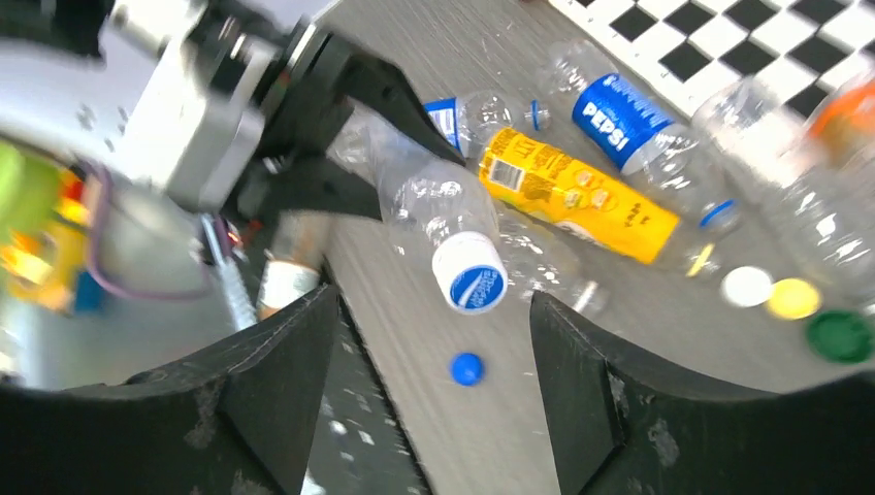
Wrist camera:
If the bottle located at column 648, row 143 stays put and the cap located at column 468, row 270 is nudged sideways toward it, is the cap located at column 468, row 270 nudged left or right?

right

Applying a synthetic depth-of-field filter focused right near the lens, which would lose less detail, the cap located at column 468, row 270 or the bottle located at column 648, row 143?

the cap

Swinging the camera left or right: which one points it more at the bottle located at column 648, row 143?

right

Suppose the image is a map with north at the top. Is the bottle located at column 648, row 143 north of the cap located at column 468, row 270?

yes

